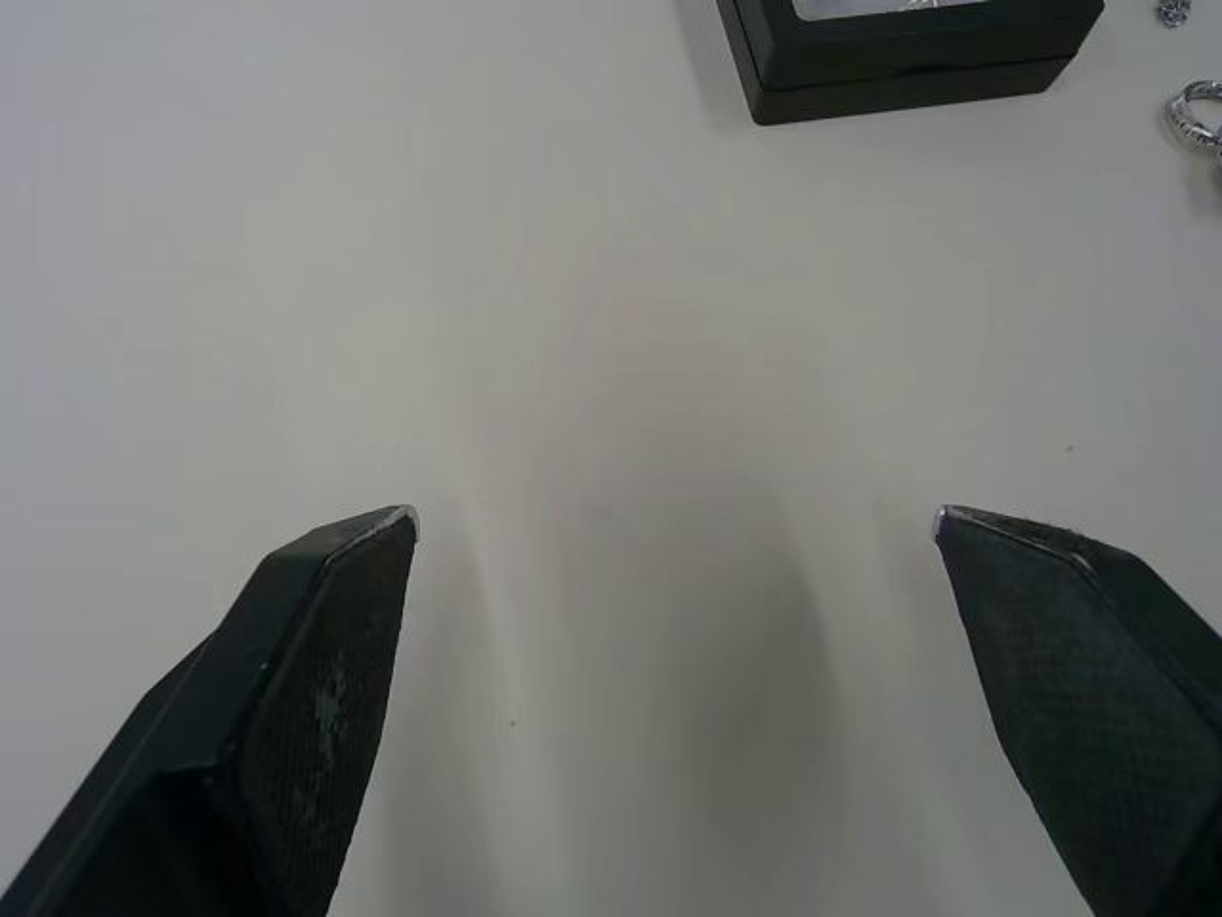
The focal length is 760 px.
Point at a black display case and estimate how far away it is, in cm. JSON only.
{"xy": [808, 65], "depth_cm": 15.0}
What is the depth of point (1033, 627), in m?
0.078
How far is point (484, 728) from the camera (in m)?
0.124
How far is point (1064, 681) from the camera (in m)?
0.072
